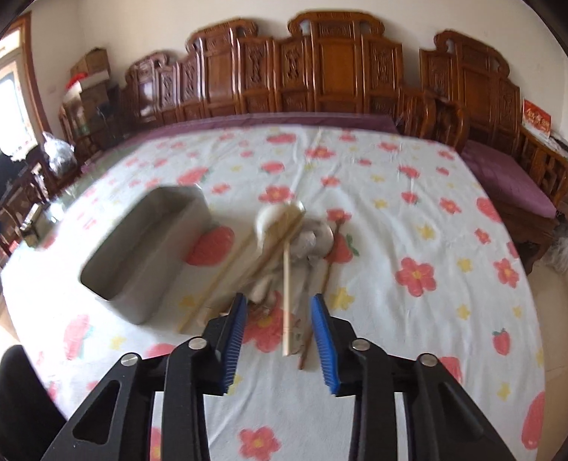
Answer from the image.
**Question:** which is nearer, the spot at (x=459, y=240) or the spot at (x=415, y=326)
**Answer:** spot at (x=415, y=326)

**Question:** which is nearer, the spot at (x=405, y=294) or the spot at (x=226, y=106)
**Answer:** spot at (x=405, y=294)

**Question:** which is nearer, the spot at (x=201, y=370) or the spot at (x=317, y=261)
**Answer:** spot at (x=201, y=370)

**Question:** Give the depth of the spot at (x=389, y=213) relative to the camera. [cm] No need to be exact. Digits only.
**Answer:** 32

**Question:** I want to know how far the spot at (x=459, y=240) is from the spot at (x=317, y=261). [cm] No need to be exact. Digits only.
**Answer:** 22

